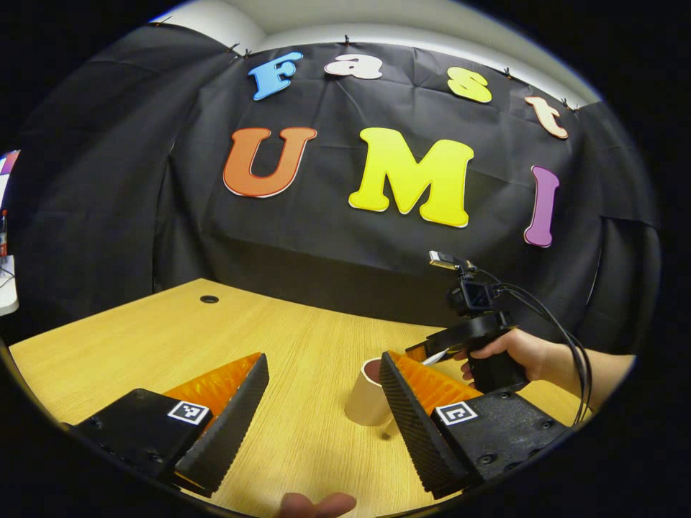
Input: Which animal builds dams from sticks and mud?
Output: The beaver
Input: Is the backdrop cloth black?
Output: Yes, it is black.
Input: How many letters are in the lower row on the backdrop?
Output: There are three letters in the lower row.
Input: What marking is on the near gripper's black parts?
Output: Black-and-white square code markers
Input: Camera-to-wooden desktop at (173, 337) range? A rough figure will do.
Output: 12 in.
